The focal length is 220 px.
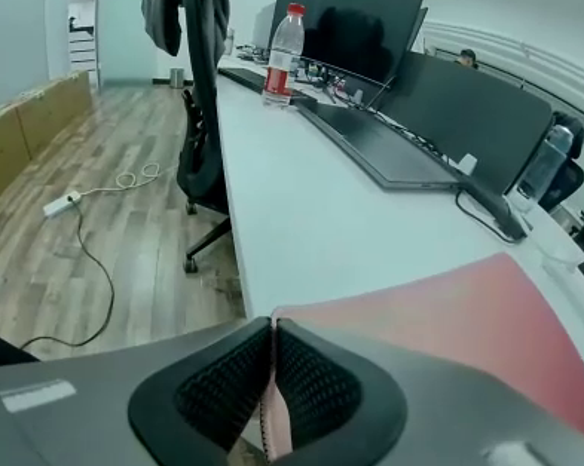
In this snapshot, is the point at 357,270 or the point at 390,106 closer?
the point at 357,270

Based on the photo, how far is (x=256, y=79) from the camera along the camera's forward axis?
60.3cm

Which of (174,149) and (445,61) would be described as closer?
(445,61)

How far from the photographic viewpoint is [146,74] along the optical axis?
246.8 centimetres

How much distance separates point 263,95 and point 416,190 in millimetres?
366

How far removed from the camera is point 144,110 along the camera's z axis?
1953 millimetres

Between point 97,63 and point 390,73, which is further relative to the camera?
point 97,63

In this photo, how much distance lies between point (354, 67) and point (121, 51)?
367.3 centimetres

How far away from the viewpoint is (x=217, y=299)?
864 mm

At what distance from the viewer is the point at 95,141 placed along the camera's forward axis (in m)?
1.363

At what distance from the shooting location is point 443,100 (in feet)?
1.604

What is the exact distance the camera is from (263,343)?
10.1cm

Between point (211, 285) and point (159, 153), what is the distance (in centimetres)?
118.5

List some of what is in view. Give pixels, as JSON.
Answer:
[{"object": "mat", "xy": [494, 318]}]

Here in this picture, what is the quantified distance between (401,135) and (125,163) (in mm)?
1656

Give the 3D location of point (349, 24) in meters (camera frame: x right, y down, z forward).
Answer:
(0.211, -0.690, 0.556)

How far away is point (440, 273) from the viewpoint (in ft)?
0.688

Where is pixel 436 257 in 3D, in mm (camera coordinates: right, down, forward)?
(160, 30, 229)
